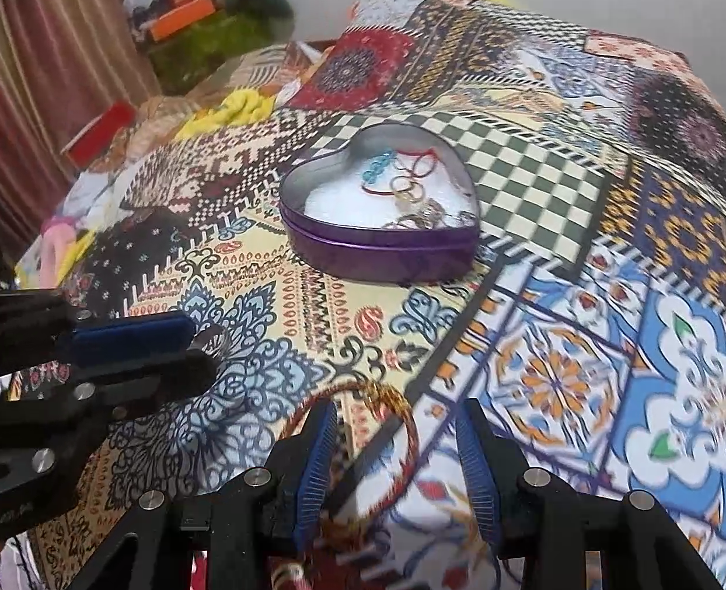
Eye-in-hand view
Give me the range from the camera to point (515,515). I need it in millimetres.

Approximately 61 millimetres

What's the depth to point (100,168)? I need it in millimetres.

Approximately 714 millimetres

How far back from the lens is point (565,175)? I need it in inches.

Approximately 8.1 inches

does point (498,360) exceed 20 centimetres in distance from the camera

Nope

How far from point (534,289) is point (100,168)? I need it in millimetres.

Approximately 1005 millimetres

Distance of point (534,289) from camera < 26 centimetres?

Yep

